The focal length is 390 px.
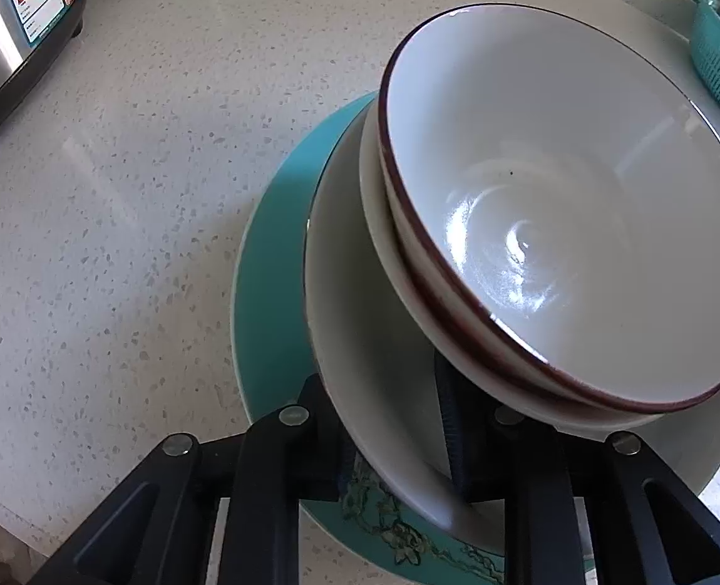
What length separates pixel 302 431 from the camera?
0.268ft

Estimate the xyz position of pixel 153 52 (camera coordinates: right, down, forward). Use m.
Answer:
(-0.147, -0.155, 0.200)

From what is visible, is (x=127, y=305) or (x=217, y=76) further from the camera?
(x=217, y=76)

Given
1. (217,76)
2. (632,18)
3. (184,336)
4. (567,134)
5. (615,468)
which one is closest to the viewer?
(615,468)

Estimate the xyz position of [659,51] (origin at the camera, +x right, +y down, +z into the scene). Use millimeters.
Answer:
(364, -295, 303)

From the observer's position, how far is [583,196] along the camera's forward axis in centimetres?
12.1

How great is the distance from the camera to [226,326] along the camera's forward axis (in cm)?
15.4

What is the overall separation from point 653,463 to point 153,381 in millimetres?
168

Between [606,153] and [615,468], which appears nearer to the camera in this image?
[615,468]

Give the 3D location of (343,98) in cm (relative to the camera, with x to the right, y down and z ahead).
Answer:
(-1.2, -10.8, 20.0)

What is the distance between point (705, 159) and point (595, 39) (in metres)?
0.07

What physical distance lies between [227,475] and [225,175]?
0.14 m

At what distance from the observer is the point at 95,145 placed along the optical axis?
17.4cm

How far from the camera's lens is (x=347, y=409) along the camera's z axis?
0.08 metres

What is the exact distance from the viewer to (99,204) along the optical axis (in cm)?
16.4

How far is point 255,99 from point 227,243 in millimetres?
89

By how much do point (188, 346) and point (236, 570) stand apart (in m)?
0.11

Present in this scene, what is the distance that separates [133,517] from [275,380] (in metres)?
0.06

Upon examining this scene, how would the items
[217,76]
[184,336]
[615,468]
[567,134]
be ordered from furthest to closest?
[217,76] > [184,336] > [567,134] > [615,468]

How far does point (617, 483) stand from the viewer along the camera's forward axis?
5.9 centimetres

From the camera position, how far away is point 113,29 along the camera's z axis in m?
0.21

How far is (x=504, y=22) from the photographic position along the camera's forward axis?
0.298ft

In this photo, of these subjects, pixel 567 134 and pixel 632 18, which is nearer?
pixel 567 134
